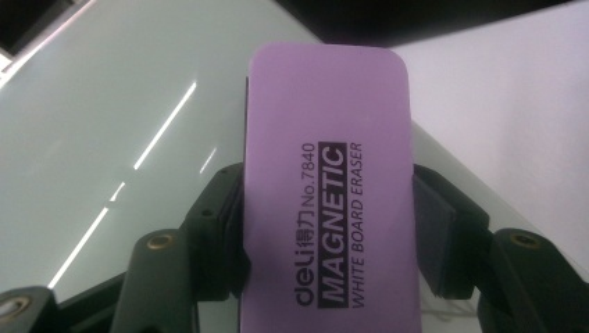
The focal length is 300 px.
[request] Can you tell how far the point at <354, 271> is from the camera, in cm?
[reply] roughly 7.8 centimeters
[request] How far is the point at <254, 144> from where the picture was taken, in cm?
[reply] roughly 7.9 centimeters
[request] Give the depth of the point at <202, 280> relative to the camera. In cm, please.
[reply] roughly 6.9 centimeters
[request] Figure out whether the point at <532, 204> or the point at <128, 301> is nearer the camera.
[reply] the point at <128, 301>
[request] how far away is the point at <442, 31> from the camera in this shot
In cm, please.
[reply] roughly 43.7 centimeters
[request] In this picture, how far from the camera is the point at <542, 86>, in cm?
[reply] roughly 29.3 centimeters
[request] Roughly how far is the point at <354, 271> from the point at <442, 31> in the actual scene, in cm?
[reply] roughly 46.9 centimeters
